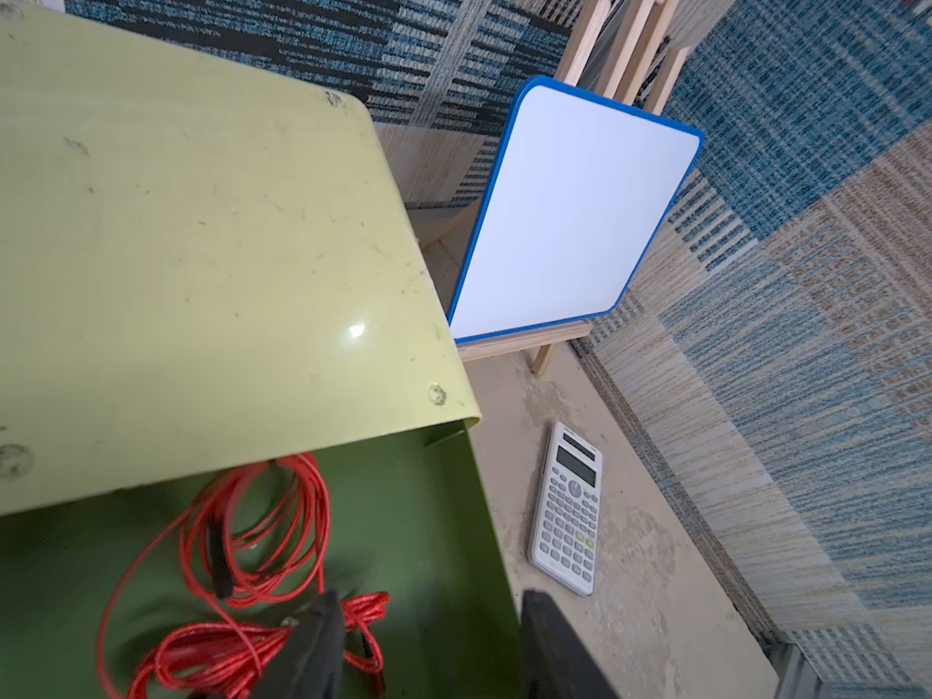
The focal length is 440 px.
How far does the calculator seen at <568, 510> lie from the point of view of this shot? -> 47.5 centimetres
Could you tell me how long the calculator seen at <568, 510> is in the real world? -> 16.8 centimetres
